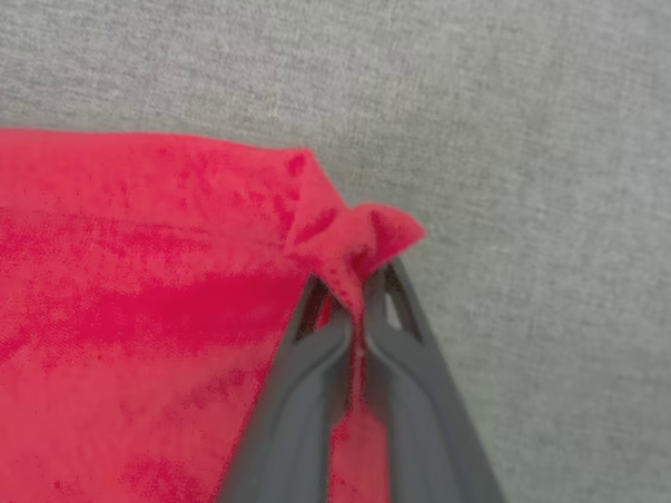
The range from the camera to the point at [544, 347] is 15 centimeters.
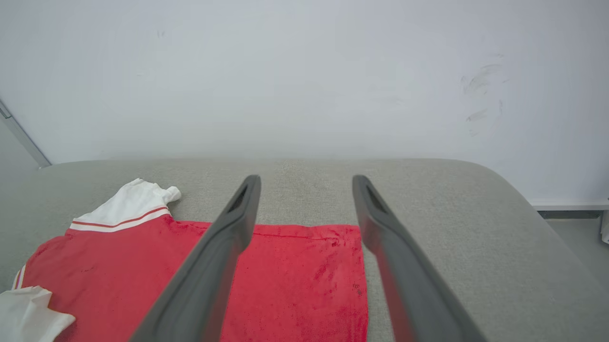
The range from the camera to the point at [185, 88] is 61 centimeters.
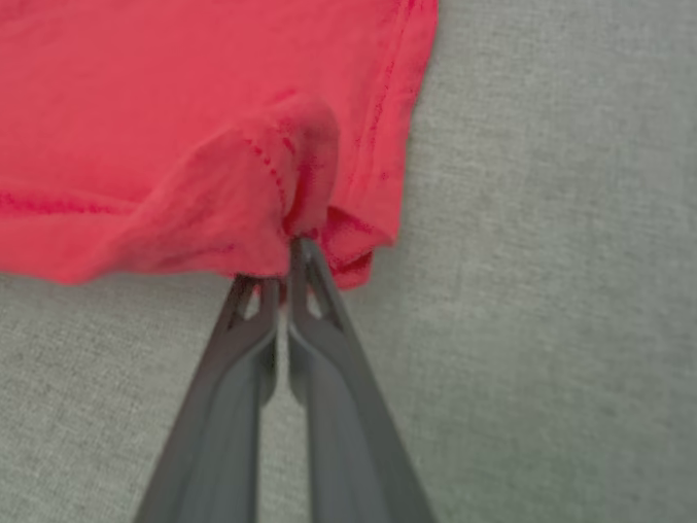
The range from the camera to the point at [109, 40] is 21 centimeters.
